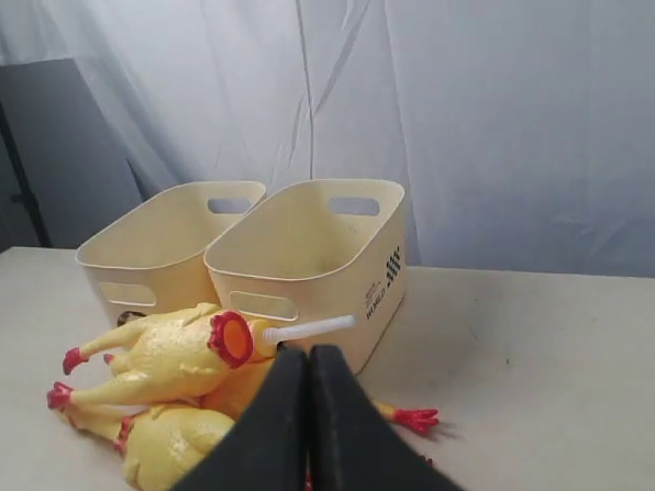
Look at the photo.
* **remaining gripper advance to the white tube near (274, 335):** 0.356 meters
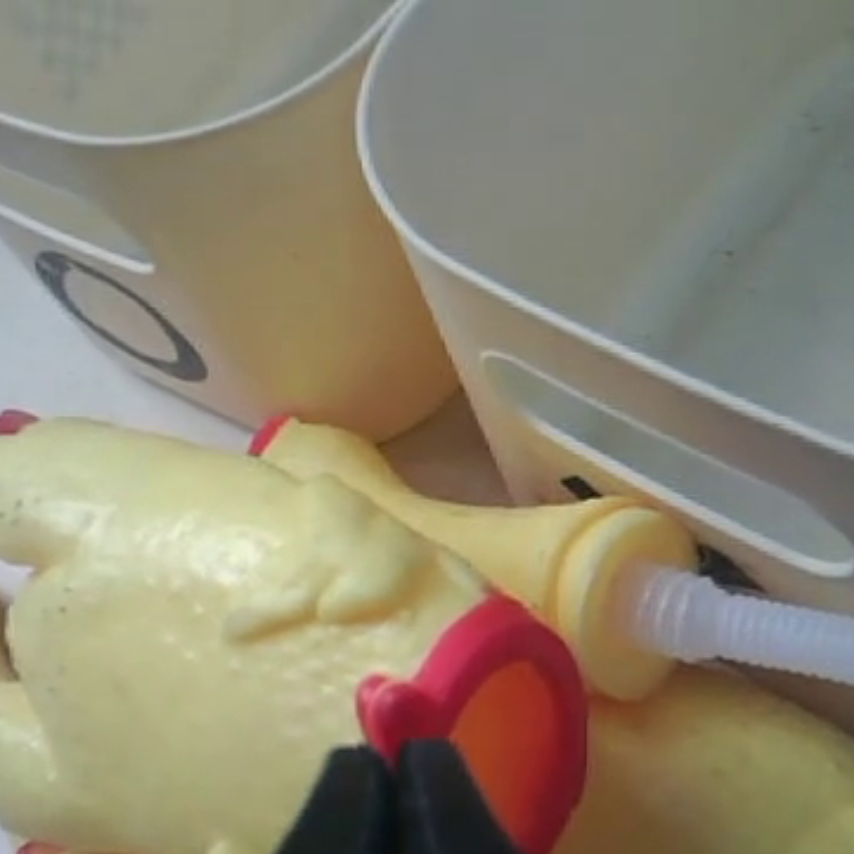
* **remaining gripper advance to the white tube near (687, 620):** 0.096 meters
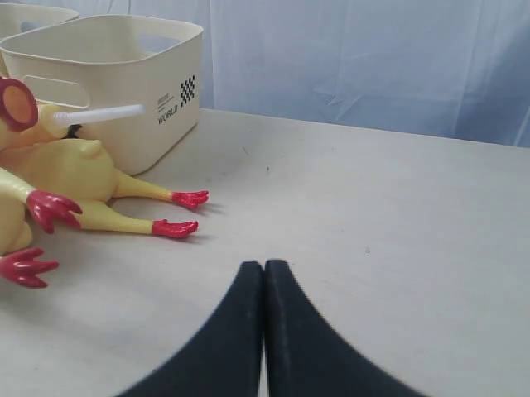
* **remaining gripper advance to the white tube near (65, 119):** 0.320 meters
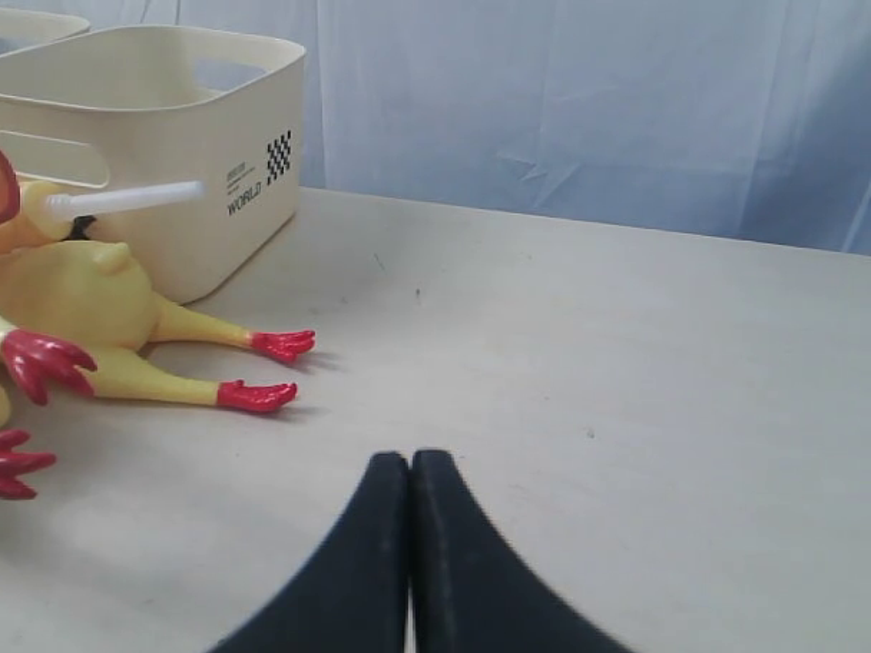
* **remaining gripper advance to the white tube near (63, 206):** 0.321 meters
